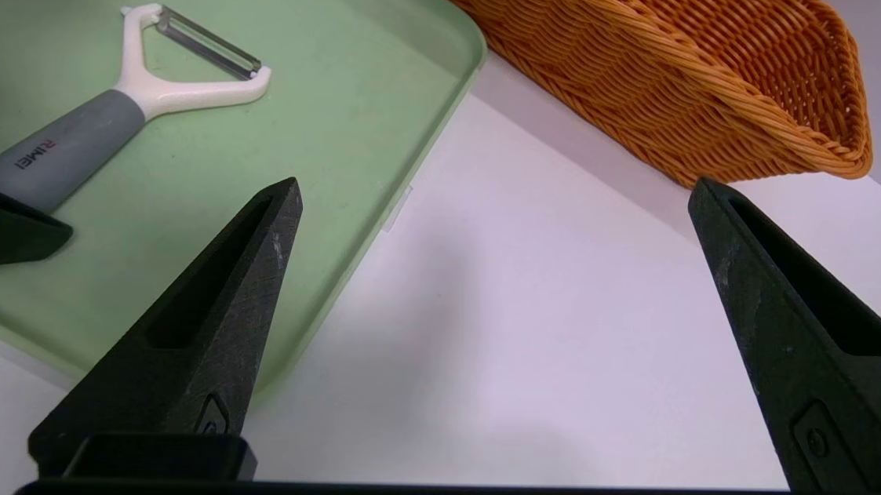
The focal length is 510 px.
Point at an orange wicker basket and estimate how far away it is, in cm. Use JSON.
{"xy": [701, 62], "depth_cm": 24.5}
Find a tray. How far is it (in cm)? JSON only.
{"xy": [373, 50], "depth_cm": 28.2}
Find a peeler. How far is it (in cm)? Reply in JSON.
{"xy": [53, 160], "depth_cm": 16.8}
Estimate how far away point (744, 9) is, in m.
0.37
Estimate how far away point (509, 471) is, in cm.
20.0
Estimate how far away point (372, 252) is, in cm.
22.4
